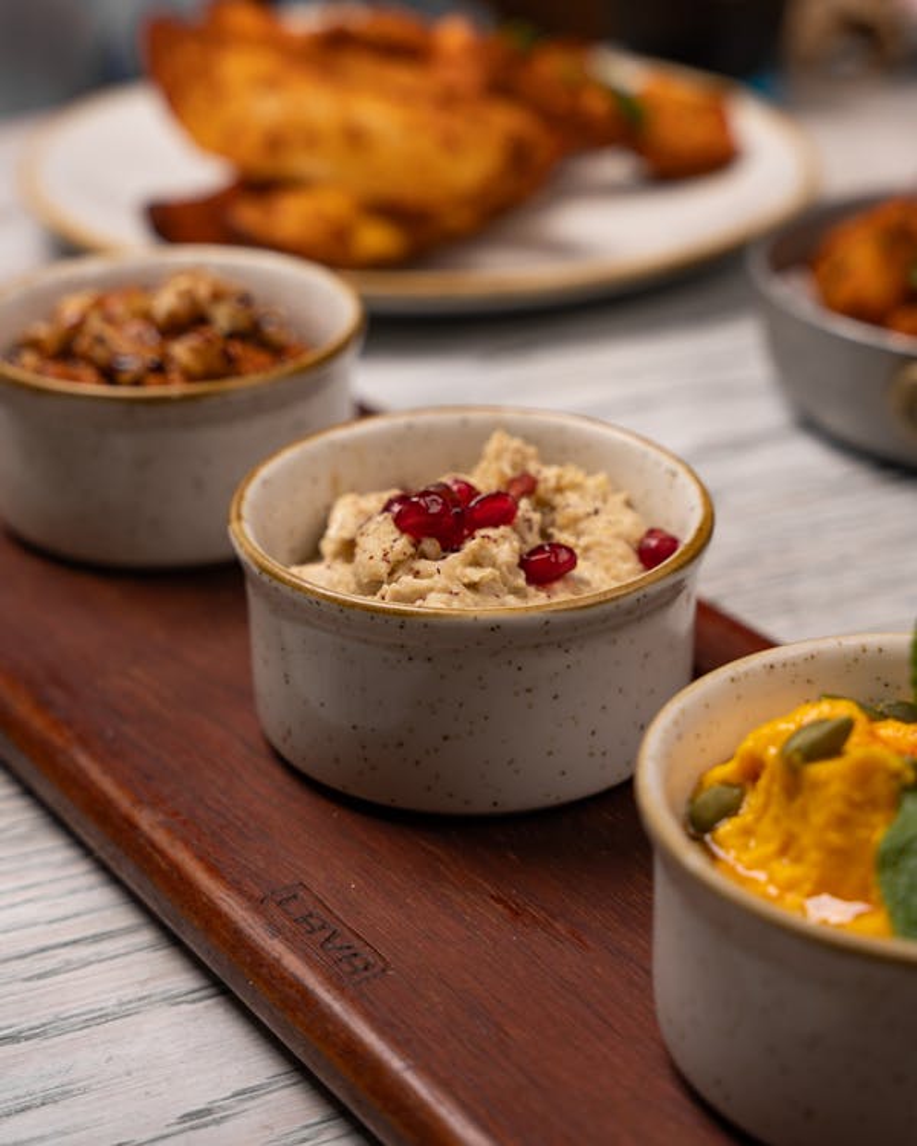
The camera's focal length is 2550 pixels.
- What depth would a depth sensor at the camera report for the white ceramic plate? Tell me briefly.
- 789 millimetres.
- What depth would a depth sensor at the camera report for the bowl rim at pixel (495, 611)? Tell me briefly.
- 474 millimetres.
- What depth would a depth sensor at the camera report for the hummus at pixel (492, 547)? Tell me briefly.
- 492 millimetres.
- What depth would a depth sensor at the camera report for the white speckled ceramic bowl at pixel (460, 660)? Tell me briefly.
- 480 millimetres.
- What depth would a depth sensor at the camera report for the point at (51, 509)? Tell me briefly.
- 594 millimetres.
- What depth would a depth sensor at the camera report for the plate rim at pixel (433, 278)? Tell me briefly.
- 768 millimetres.
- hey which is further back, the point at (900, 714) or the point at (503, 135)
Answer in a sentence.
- The point at (503, 135) is the farther one.
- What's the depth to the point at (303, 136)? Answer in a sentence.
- It's 760 millimetres away.
